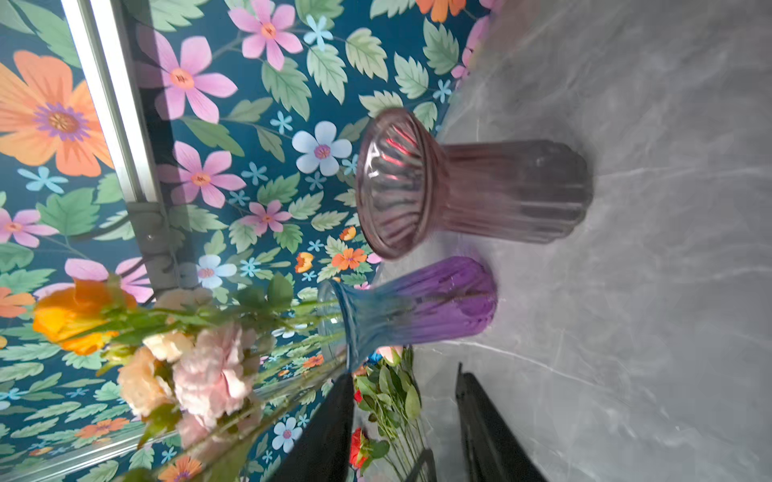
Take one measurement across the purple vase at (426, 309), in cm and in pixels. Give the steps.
Real size ~ 22.8 cm
Edge pixels: (320, 329), (496, 296)
Size in pixels = sqrt((496 - 320)**2 + (329 - 296)**2) = 179 px
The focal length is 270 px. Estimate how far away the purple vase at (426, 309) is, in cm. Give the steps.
Depth = focal length * real size / size in pixels = 270 * 22.8 / 179 = 34.4 cm
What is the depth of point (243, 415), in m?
0.28
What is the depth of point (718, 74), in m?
0.20
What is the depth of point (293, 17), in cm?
29.9
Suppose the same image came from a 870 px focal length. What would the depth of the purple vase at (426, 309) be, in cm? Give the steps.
Depth = focal length * real size / size in pixels = 870 * 22.8 / 179 = 110.8 cm
